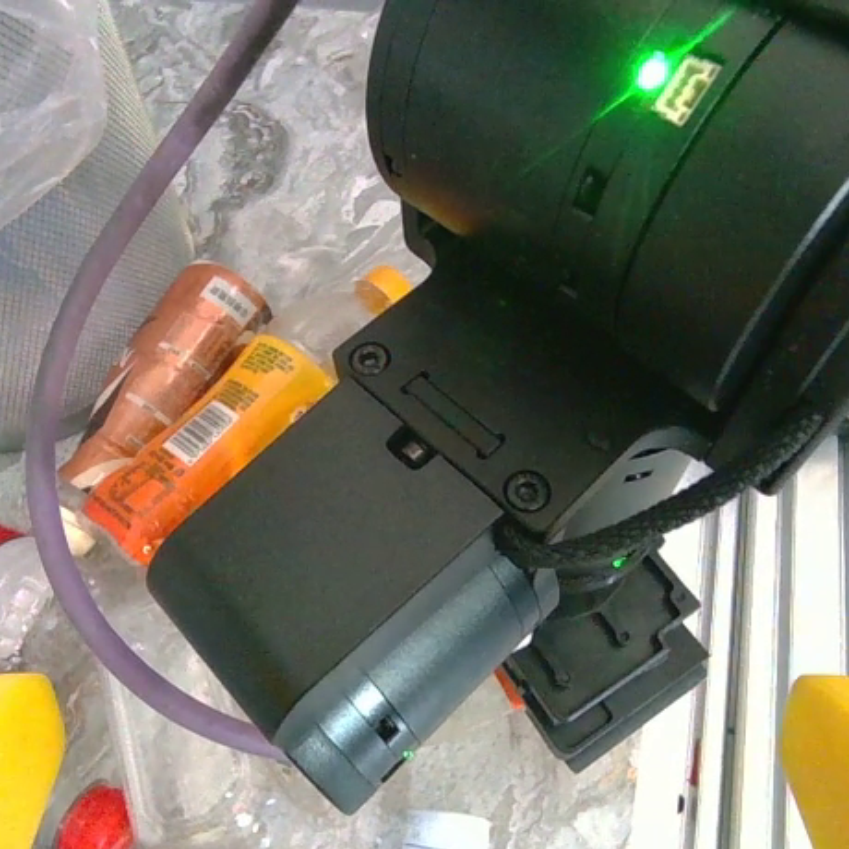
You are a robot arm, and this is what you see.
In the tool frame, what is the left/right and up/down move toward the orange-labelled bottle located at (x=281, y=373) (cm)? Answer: left 6.5 and down 4.8
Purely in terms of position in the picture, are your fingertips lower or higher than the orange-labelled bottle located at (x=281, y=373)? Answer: lower
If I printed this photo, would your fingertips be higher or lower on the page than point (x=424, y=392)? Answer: lower
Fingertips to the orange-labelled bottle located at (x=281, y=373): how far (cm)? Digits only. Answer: 27.1
